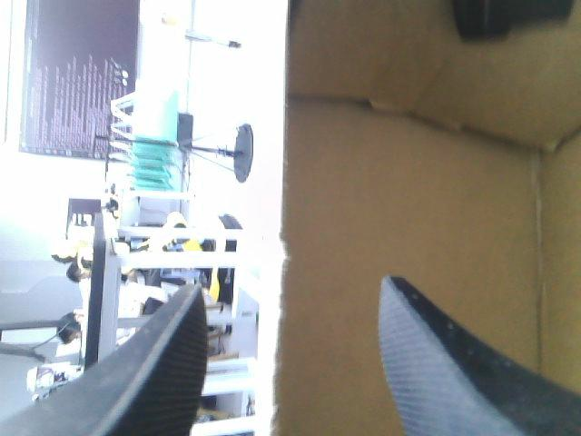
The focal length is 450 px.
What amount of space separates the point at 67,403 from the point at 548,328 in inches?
10.81

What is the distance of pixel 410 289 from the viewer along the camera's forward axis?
0.353 ft

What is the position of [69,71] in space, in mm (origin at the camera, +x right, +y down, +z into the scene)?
(-2132, -1220, 4444)

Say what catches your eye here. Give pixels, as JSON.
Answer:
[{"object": "wall", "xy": [408, 200]}]

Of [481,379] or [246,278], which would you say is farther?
[246,278]

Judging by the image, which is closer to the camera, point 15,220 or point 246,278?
point 246,278

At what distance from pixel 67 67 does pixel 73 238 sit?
2.294 m

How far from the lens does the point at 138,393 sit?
71mm

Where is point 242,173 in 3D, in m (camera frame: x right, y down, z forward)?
(-0.367, -0.187, 3.716)

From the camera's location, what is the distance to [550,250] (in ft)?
0.877

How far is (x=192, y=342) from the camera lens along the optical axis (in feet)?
0.343

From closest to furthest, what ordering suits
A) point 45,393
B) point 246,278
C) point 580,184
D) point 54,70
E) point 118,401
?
point 118,401 < point 580,184 < point 45,393 < point 246,278 < point 54,70

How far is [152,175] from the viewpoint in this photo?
3.915 metres

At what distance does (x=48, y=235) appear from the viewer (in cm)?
528.7

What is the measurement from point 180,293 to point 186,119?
4.582 m

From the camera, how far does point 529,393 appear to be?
0.220 feet

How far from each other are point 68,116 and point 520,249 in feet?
16.813

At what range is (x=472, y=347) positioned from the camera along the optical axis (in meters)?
0.082
